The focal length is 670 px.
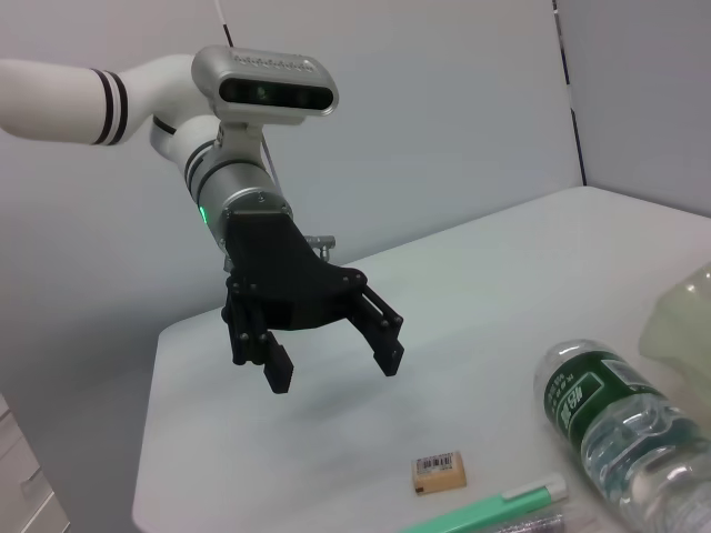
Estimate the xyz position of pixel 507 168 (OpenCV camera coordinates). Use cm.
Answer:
(19.5, -13.5, 91.2)

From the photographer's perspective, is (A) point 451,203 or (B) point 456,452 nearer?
(B) point 456,452

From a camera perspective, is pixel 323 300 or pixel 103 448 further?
pixel 103 448

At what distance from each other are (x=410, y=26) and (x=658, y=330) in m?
0.535

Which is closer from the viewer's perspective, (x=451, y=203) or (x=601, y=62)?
(x=601, y=62)

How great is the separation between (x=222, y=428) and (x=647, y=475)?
1.149ft

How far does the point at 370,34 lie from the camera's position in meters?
0.823

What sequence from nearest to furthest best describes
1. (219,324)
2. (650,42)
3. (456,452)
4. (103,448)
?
1. (456,452)
2. (650,42)
3. (219,324)
4. (103,448)

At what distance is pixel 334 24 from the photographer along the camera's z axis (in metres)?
0.812

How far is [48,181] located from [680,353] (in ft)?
2.260

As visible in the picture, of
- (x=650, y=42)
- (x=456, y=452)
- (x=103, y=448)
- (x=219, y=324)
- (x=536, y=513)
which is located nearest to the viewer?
(x=536, y=513)

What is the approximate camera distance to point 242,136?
18.50 inches

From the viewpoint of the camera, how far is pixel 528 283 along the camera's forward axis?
0.675m

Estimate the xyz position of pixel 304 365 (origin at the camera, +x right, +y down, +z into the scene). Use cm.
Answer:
(-5.5, 9.2, 63.6)

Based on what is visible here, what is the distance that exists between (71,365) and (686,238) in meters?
0.732

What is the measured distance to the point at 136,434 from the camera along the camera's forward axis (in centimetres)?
90.6

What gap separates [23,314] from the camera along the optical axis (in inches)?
32.65

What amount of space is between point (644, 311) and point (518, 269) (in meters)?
0.175

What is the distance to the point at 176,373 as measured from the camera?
700 mm

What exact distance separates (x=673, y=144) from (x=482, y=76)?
0.253 metres

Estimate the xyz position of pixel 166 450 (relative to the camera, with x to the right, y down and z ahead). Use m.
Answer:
(-0.162, 0.150, 0.558)

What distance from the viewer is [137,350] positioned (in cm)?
87.2

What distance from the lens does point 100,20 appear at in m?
0.755
